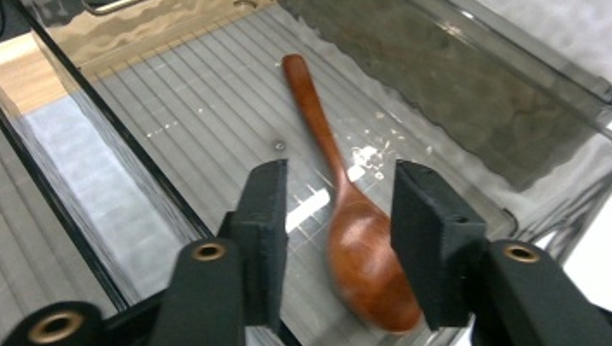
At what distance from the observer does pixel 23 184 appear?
194mm

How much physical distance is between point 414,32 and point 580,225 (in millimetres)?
132

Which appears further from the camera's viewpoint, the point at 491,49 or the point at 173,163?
the point at 173,163

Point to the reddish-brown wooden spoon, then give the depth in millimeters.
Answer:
(348,220), 186 millimeters

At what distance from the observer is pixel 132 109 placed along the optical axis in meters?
0.227

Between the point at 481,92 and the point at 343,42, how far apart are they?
3.99 inches

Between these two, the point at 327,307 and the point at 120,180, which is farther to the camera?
the point at 120,180

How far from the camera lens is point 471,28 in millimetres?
185

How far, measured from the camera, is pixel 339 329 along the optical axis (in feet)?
0.573

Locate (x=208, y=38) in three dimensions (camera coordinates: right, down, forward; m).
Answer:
(-0.070, -0.096, 0.266)

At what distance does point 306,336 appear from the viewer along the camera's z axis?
171 mm

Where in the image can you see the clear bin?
(460,71)

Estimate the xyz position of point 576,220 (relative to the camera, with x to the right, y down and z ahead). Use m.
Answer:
(0.100, 0.018, 0.138)

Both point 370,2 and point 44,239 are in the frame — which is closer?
point 44,239

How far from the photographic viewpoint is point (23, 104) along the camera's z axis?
0.719ft

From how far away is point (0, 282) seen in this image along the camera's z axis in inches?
6.67

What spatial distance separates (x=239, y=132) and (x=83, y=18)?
0.119 m

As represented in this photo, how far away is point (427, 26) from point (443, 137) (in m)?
0.072

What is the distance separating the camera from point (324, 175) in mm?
217
